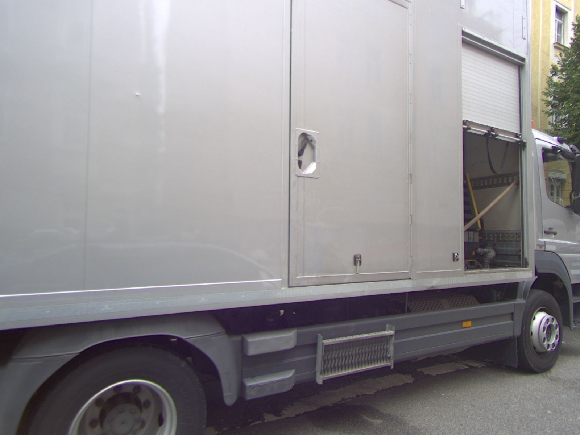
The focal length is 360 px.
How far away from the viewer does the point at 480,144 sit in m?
4.01

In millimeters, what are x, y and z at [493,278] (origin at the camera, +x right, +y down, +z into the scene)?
(1808, 526, 3212)

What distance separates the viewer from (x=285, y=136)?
2212 mm

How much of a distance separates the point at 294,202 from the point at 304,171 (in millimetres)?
219

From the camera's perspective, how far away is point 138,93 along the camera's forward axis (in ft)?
5.88

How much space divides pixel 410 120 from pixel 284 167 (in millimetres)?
1172

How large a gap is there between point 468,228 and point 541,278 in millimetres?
844

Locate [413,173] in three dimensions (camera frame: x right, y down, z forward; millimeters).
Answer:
(959, -325, 2800)

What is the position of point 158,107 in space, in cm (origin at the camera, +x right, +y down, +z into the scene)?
(-67, -54, 181)

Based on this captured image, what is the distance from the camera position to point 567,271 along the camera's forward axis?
14.3 ft

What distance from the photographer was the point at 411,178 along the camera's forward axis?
2.76 m

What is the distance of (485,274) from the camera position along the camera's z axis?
3217 millimetres

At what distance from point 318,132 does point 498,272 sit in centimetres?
223

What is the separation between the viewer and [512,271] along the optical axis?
11.2 feet

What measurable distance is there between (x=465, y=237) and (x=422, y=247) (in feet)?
1.98

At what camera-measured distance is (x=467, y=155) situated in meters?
4.19

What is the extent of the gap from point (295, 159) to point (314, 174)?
0.17 m

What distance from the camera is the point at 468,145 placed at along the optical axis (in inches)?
165
